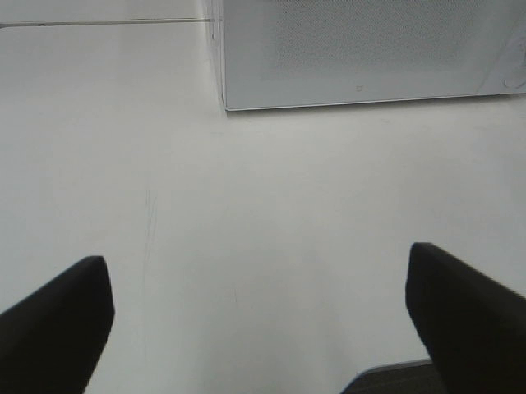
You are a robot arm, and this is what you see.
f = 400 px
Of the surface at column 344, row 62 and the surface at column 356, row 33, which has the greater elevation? surface at column 356, row 33
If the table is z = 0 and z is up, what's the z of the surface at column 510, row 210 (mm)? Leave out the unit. 0
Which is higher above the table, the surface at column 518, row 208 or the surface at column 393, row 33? surface at column 393, row 33
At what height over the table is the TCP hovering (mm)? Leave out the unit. 248
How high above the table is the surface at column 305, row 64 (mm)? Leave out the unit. 81
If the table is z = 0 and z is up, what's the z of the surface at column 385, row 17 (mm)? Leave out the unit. 136
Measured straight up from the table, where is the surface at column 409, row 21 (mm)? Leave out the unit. 130
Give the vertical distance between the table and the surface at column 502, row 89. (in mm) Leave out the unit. 25
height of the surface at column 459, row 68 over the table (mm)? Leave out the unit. 63
